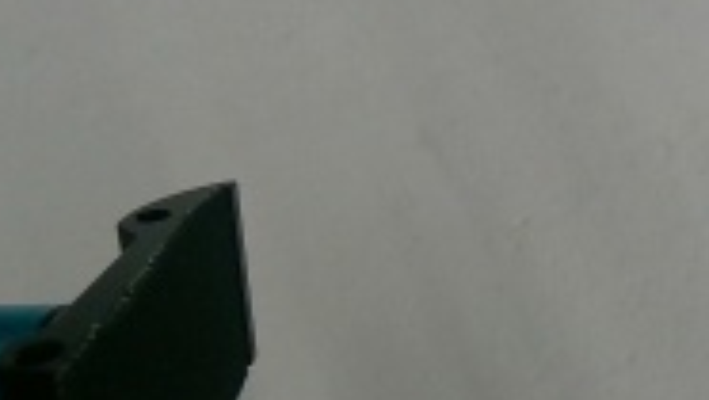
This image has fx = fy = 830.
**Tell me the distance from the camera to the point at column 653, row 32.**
21.7 cm

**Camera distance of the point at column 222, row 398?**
9.7 cm

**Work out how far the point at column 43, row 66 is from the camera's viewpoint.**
22.7 cm

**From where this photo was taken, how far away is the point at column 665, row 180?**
20.3 cm

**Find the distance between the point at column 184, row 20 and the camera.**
22.8 cm

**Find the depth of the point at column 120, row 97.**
22.2 cm

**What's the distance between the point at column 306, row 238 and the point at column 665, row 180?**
9.1 cm

